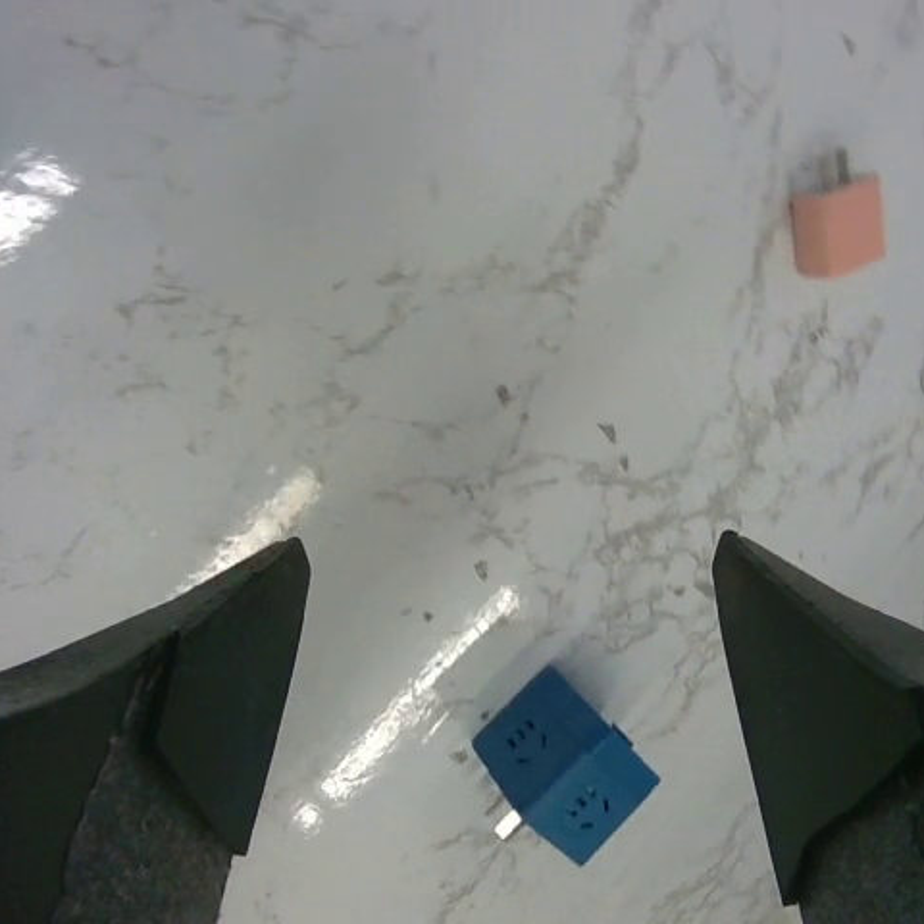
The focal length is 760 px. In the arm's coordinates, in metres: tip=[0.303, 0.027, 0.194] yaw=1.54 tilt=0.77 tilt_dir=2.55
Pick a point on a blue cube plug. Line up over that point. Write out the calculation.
Blue cube plug: at (566, 769)
Spot straight below the gripper: (306, 414)
Offset right in the picture ≈ 0.095 m
Offset up in the picture ≈ -0.167 m
Picture right, in the arm's axes = (cos(yaw), sin(yaw)) = (cos(1.54), sin(1.54)) = (0.031, 1.000)
Picture up, in the arm's axes = (-sin(yaw), cos(yaw)) = (-1.000, 0.031)
Move = offset right × picture right + offset up × picture up = 0.095 × (0.031, 1.000) + (-0.167) × (-1.000, 0.031) = (0.170, 0.090) m
New position = tip + move = (0.303, 0.027) + (0.170, 0.090) = (0.473, 0.117) m
Length of the move = √(0.170² + 0.090²) = 0.192 m
Lined up before the move (within 0.02 m)? 0.192 ≥ 0.02, so no
